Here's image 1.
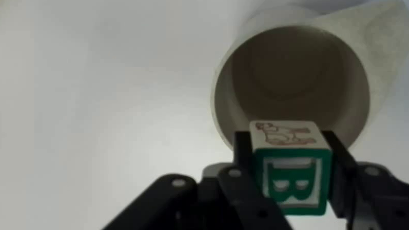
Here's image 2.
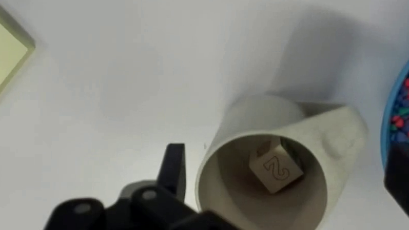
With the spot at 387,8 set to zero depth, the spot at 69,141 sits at 8 centimeters.
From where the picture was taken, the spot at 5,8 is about 32 centimeters away.
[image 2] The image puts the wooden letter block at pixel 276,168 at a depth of 29 centimeters.
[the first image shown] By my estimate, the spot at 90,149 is 33 centimeters from the camera.
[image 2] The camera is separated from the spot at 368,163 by 30 centimeters.
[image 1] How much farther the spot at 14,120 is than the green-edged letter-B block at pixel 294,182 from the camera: 19 centimeters.
